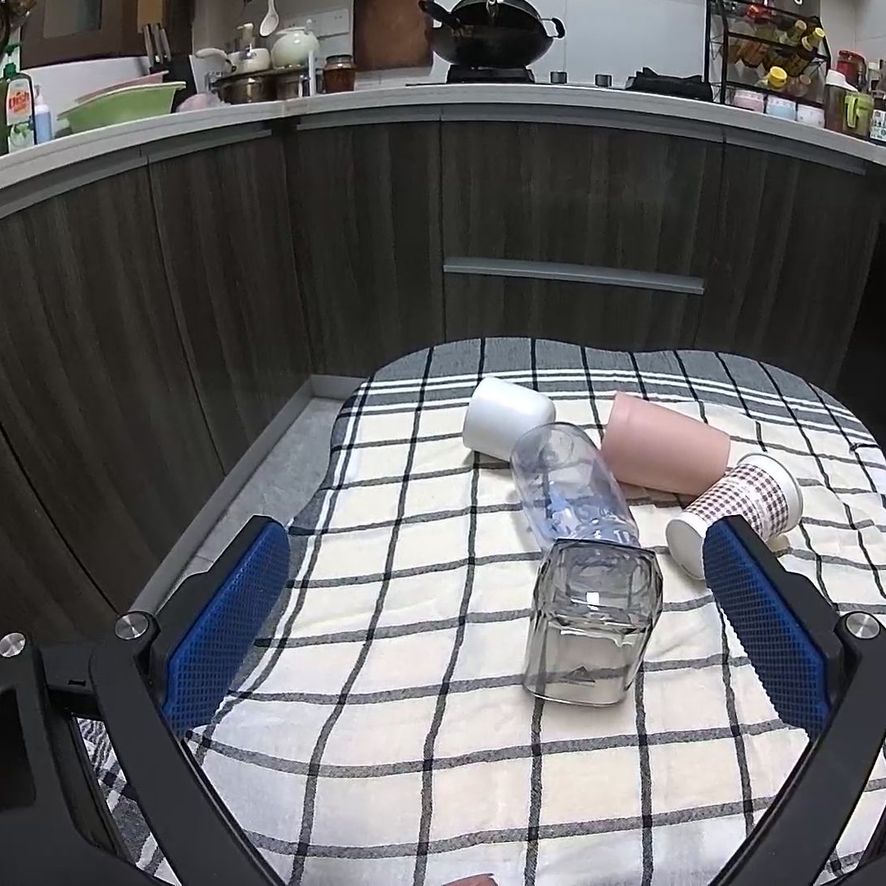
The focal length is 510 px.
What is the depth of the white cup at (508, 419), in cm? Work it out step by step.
True size ≈ 6.5 cm
Edge pixels: (494, 457), (521, 386)
Size in pixels = √((521 - 494)² + (457 - 386)²) = 76 px
Distance = focal length × true size / size in pixels = 510 × 6.5 / 76 = 43.6 cm
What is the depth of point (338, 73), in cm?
129.0
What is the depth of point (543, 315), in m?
1.160
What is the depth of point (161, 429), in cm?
75.3
